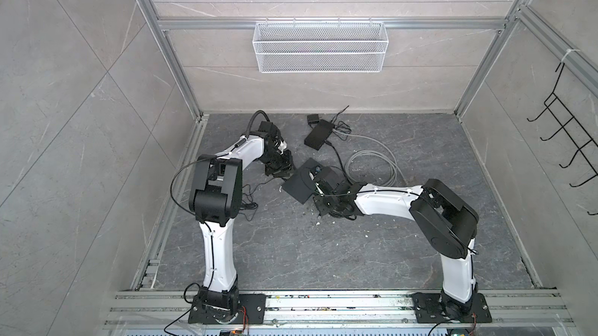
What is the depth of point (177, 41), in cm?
101.0
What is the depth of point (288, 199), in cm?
96.9
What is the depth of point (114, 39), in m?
0.776
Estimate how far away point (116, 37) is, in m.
0.784
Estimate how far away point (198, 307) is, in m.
0.747
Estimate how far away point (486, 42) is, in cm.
101.5
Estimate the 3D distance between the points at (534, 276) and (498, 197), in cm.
26.9
